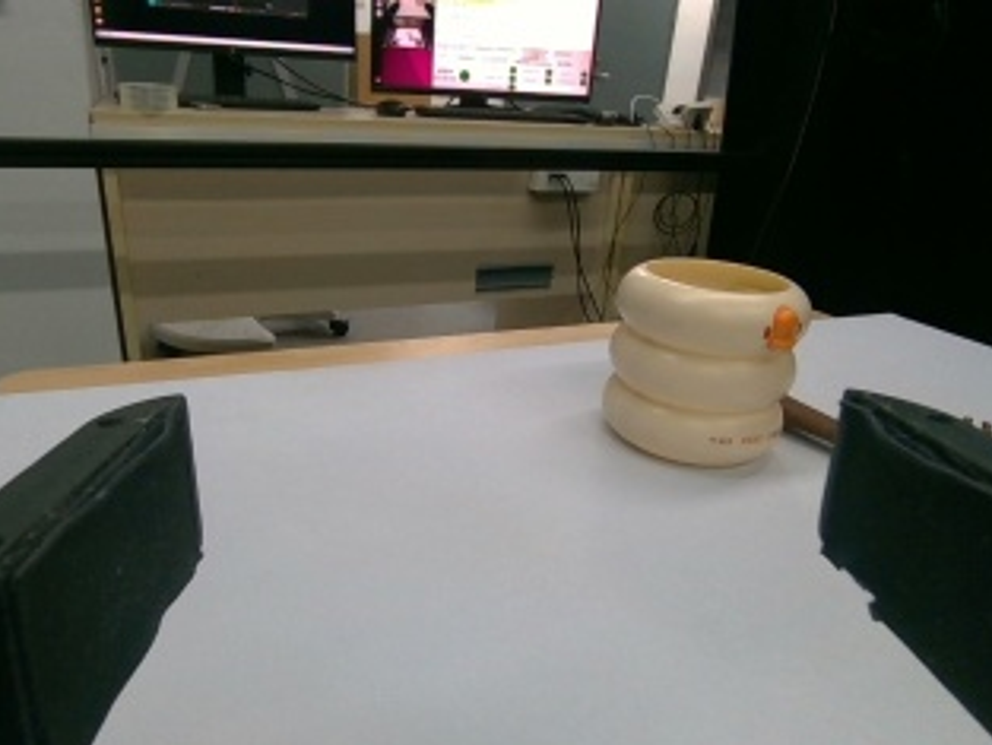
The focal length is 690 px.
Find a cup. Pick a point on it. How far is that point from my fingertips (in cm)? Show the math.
Where the fingertips would meet: at (497, 425), depth ≈ 11.4 cm
Cup: at (714, 315), depth ≈ 34.9 cm
Ahead = object depth - fingertip depth = 34.9 - 11.4 = 23.5 cm
Right of the fingertips ≈ 13.1 cm
Down from the fingertips ≈ -4.0 cm
Distance = sqrt(ahead^2 + right^2 + down^2) = sqrt(23.5^2 + 13.1^2 + (-4.0)^2) = 27.2 cm
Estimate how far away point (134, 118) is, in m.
1.259
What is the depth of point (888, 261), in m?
1.489
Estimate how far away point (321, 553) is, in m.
0.298
